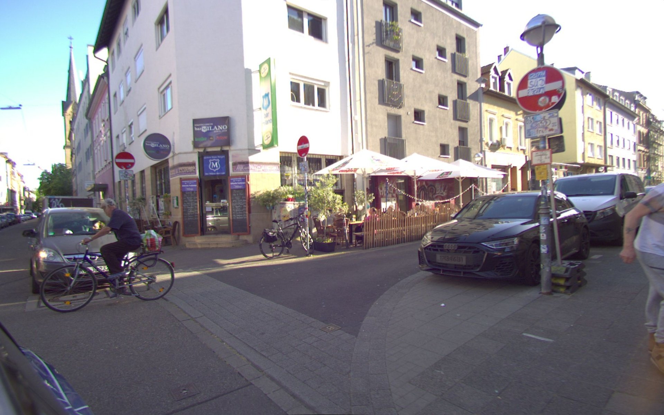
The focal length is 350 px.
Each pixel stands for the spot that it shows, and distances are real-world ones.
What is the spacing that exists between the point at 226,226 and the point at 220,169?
2.32 metres

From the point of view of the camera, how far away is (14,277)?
7.82m

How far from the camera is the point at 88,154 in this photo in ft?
139

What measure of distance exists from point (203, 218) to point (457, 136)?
15.8 meters

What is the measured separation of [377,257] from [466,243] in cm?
330

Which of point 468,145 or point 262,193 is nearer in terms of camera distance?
point 262,193

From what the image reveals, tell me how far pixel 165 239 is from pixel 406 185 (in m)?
14.5

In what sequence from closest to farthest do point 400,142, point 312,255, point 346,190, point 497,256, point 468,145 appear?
point 497,256
point 312,255
point 346,190
point 400,142
point 468,145

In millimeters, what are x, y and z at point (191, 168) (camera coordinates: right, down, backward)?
(-4924, -1342, -12567)

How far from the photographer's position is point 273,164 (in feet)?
42.0

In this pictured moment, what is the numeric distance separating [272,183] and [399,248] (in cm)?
541

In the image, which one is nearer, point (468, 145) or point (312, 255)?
point (312, 255)

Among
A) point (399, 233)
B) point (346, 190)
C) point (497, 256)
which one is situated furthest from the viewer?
point (346, 190)

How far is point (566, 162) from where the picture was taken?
3583 centimetres

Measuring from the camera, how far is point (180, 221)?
1269cm

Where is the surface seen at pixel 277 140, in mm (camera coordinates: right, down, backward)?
(-1732, -2208, -11992)

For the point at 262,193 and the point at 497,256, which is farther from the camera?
the point at 262,193

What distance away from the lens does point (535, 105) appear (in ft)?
15.5

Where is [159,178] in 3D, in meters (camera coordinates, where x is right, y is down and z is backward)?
(-7.99, -1.30, -16.44)

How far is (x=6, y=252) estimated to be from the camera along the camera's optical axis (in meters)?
13.3

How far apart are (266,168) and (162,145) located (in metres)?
4.00

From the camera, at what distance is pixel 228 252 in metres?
10.5

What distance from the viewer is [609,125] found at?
4330 centimetres
